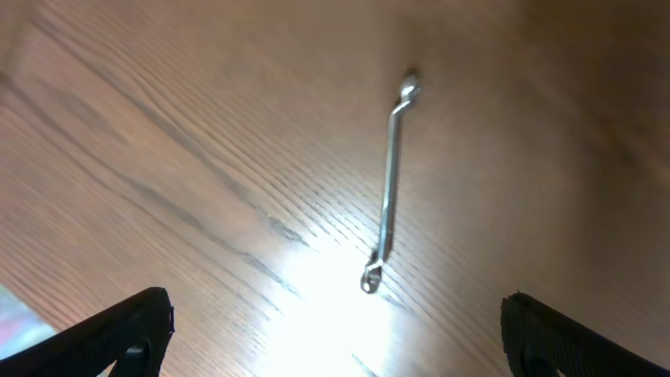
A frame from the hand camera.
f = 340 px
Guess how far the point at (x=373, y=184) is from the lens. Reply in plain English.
The estimated depth of the point at (x=373, y=184) from the camera is 26.4 cm.
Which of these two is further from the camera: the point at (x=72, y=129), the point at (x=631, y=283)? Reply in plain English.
Between the point at (x=72, y=129) and the point at (x=631, y=283), the object deeper in the scene is the point at (x=72, y=129).
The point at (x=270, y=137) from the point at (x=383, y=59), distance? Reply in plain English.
A straight line from the point at (x=270, y=137) to the point at (x=383, y=59) would be 10.6 cm long.
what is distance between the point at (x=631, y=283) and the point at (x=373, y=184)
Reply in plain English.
distance from the point at (x=631, y=283) to the point at (x=373, y=184) is roughly 19.5 cm
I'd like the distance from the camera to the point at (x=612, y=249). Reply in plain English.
Seen from the camera, the point at (x=612, y=249) lies at a depth of 23.7 cm.
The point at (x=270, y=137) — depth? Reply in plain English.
In camera coordinates, the point at (x=270, y=137) has a depth of 27.4 cm.
